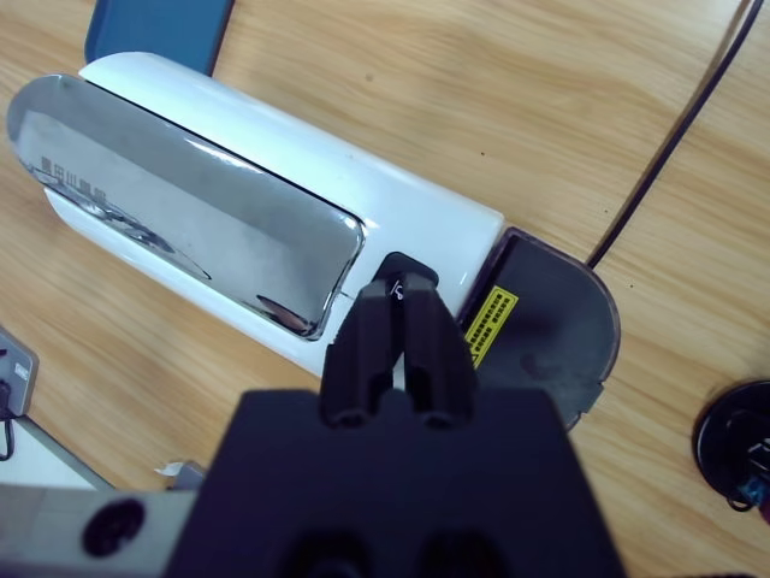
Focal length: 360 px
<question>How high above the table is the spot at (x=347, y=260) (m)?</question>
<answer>0.215 metres</answer>
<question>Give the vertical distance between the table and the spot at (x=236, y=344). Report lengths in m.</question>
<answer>0.000 metres</answer>
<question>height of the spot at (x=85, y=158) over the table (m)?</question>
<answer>0.220 metres</answer>
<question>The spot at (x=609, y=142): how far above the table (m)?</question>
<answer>0.000 metres</answer>
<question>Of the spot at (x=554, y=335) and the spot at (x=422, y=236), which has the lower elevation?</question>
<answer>the spot at (x=554, y=335)</answer>
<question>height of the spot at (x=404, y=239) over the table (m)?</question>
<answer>0.210 metres</answer>
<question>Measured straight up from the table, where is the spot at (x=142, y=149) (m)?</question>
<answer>0.220 metres</answer>
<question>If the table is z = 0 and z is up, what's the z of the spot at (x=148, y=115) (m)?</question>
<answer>0.217 metres</answer>
